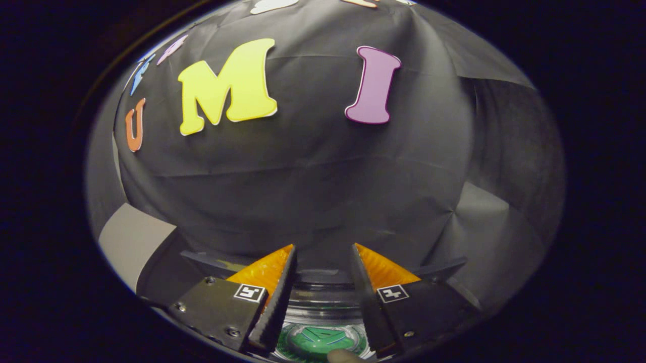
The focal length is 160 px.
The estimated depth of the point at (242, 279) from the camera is 7.5 cm.
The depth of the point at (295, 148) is 45.2 cm.
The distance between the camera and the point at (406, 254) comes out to 61.1 cm.
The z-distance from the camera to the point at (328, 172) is 50.8 cm.
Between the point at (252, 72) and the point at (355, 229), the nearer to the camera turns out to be the point at (252, 72).
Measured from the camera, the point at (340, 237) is 67.1 cm away.
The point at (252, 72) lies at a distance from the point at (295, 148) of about 29.7 cm.
